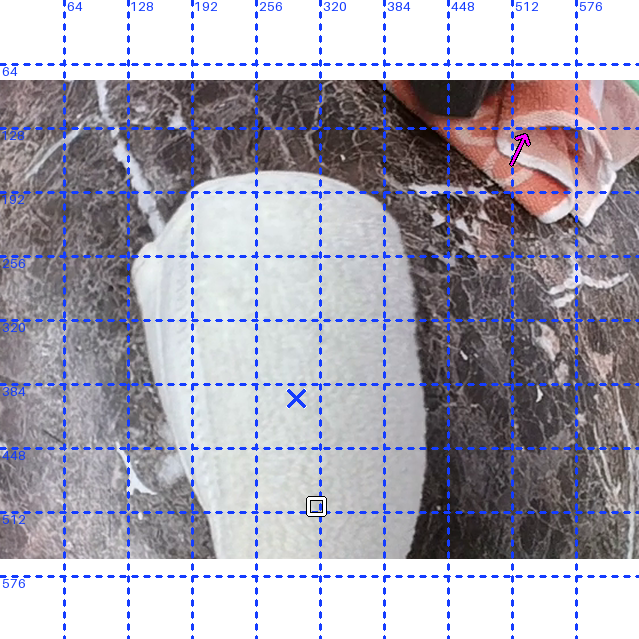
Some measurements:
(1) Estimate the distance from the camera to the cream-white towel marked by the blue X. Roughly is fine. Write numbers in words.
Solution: Eight centimetres.
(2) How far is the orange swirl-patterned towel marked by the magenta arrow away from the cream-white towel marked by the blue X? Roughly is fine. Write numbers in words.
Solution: Thirteen centimetres.
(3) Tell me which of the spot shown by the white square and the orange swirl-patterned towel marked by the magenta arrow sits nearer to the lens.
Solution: The spot shown by the white square.
